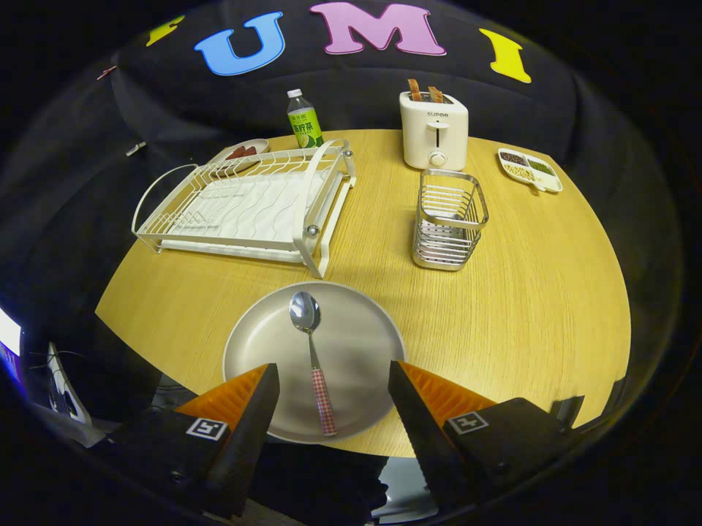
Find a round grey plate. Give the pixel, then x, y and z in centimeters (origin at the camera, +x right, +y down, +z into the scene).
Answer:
(357, 343), at (0.7, 9.5, 23.5)

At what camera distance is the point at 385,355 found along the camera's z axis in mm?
219

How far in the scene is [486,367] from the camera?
20.0 cm

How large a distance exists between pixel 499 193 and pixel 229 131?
0.899 metres

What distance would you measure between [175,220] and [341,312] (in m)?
0.470

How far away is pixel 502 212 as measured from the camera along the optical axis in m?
0.330

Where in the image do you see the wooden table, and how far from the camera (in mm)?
(532, 307), 226 mm

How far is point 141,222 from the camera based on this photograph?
0.698 metres

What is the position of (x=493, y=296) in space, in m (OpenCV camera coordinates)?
(0.170, 0.043, 0.247)

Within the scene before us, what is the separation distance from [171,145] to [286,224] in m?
0.878

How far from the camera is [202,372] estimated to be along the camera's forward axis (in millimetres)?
241

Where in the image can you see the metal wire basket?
[450, 219]

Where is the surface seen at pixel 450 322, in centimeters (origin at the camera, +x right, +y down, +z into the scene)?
(10.9, 7.3, 23.9)

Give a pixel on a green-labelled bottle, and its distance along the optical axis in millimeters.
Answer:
(303,120), 417 millimeters

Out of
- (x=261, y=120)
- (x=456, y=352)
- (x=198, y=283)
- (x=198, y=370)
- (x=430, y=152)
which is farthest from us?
(x=261, y=120)

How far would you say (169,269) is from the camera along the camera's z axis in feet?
1.222

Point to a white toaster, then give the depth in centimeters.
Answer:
(434,130), 33.3 centimeters

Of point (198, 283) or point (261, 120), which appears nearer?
point (198, 283)

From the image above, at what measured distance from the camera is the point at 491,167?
0.413 meters

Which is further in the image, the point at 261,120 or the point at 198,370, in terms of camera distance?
the point at 261,120

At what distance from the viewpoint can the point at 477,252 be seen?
0.288m

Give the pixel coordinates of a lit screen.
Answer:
(2, 329)

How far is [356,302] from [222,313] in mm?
192
